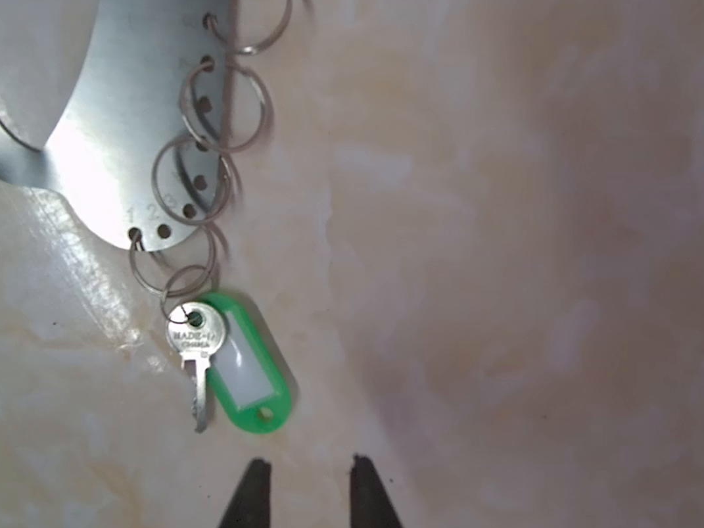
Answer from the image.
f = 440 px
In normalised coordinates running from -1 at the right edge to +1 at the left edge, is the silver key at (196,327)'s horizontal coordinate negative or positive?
positive
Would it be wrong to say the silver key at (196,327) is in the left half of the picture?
no
